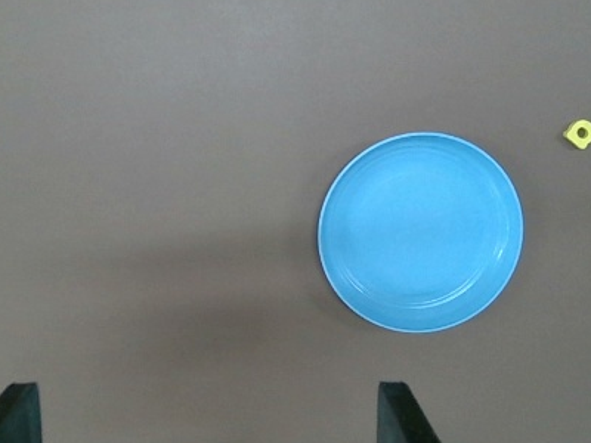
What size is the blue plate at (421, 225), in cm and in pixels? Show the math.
Physical size ≈ 19.7 cm
Edge pixels: (318, 232), (522, 232)
Size in the image = 522 − 318 = 204 px
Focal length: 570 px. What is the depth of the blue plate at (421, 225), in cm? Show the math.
Distance = focal length × physical size ÷ size in the image = 570 × 19.7 ÷ 204 = 55.0 cm
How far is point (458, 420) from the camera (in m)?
0.59
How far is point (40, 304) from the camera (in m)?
0.58
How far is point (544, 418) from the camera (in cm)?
59.4
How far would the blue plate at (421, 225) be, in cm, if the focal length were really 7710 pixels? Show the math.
Distance = focal length × physical size ÷ size in the image = 7710 × 19.7 ÷ 204 = 744.5 cm
